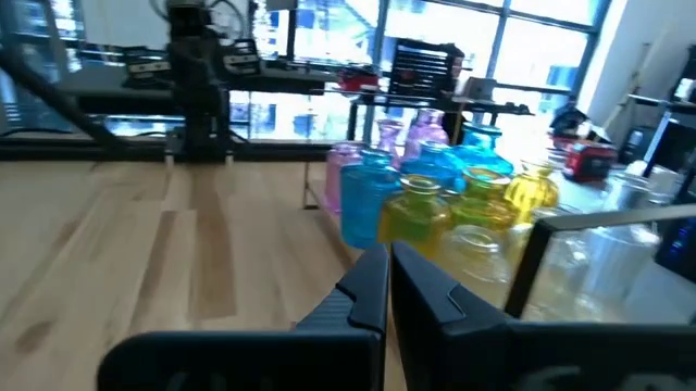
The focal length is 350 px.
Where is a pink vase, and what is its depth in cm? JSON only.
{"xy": [344, 153], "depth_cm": 44.0}
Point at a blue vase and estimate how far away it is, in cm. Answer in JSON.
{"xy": [371, 184], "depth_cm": 35.9}
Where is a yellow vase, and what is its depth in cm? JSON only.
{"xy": [533, 189], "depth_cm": 35.1}
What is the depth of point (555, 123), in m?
4.759
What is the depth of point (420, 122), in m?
0.504
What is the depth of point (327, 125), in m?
3.240
